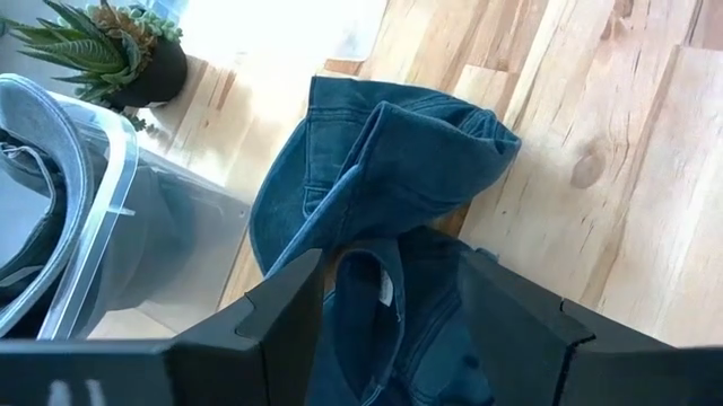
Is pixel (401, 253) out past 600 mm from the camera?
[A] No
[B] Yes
A

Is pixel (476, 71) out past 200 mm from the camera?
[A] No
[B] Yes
B

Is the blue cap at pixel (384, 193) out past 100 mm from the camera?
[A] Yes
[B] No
A

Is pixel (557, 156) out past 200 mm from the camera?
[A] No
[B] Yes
B

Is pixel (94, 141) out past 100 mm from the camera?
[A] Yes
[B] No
A

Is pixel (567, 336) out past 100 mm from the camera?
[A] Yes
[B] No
B

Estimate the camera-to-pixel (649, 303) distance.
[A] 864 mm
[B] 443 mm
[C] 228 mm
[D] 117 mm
C

